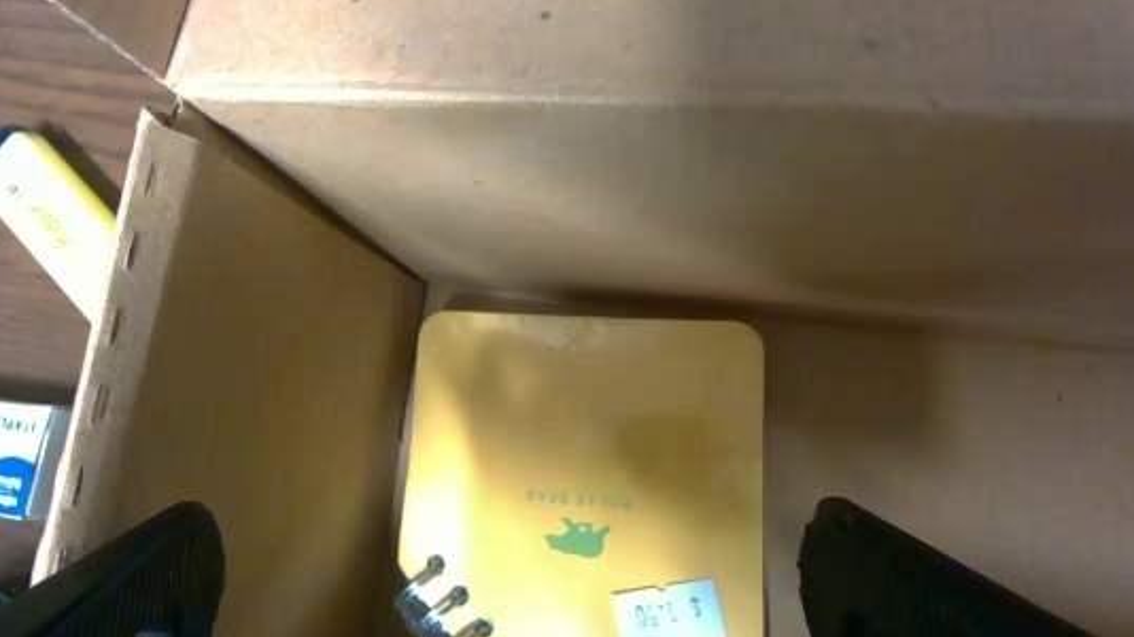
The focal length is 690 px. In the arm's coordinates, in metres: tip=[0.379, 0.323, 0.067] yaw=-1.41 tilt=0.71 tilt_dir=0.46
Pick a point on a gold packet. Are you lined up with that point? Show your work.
Gold packet: pixel (587, 489)
Where the gripper would land, going straight down: (571, 528)
Error right in the picture ≈ 0.004 m
Error up in the picture ≈ 0.008 m
Picture right, in the arm's axes = (cos(yaw), sin(yaw)) = (cos(-1.41), sin(-1.41)) = (0.160, -0.987)
Picture up, in the arm's axes = (-sin(yaw), cos(yaw)) = (0.987, 0.160)
Move = error right × picture right + error up × picture up = 0.004 × (0.160, -0.987) + 0.008 × (0.987, 0.160) = (0.009, -0.003) m
New position = tip + move = (0.379, 0.323) + (0.009, -0.003) = (0.388, 0.320) m
Distance to move = √(0.009² + (-0.003)²) = 0.009 m
Lined up (within 0.02 m)? 0.009 < 0.02, so yes
